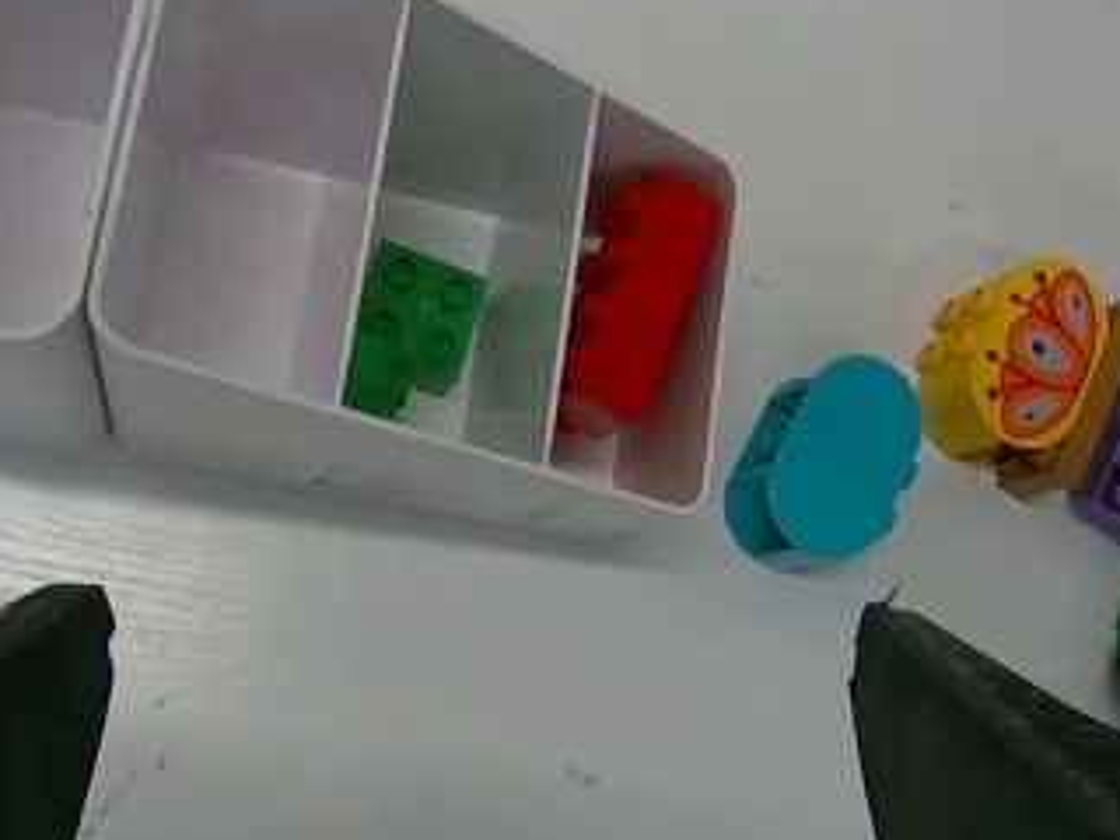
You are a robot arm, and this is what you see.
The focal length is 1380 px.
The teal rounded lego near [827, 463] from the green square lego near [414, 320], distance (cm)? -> 12.3 cm.
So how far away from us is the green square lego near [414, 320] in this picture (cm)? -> 37.0 cm.
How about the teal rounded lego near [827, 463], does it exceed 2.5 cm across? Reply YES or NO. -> YES.
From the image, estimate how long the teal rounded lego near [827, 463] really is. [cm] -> 6.7 cm.
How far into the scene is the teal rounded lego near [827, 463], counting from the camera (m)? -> 0.390 m.
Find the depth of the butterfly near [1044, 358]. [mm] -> 416 mm.
